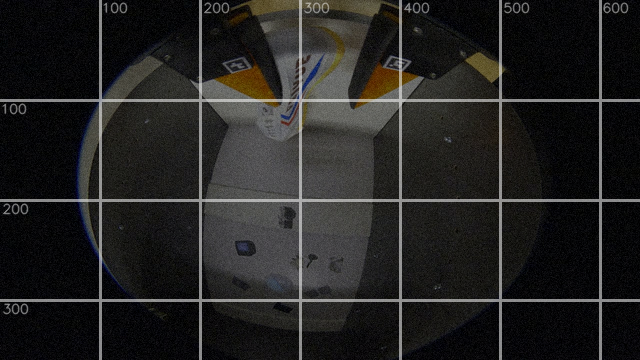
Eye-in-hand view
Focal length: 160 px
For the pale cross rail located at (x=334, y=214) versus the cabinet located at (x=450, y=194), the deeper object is the pale cross rail.
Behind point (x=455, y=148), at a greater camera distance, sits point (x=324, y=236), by 17.5 centimeters.
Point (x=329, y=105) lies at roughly 23.6 centimeters from the camera.
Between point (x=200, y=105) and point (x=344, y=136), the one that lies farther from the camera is point (x=344, y=136).
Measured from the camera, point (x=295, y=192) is 30.0 centimeters away.
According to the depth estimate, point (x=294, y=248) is 27.5 centimeters from the camera.
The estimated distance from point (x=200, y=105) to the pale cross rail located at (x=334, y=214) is 34.2 centimeters.
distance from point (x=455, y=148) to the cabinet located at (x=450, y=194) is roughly 4.8 centimeters
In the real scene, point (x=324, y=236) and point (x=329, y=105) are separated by 25.9 centimeters, point to point.
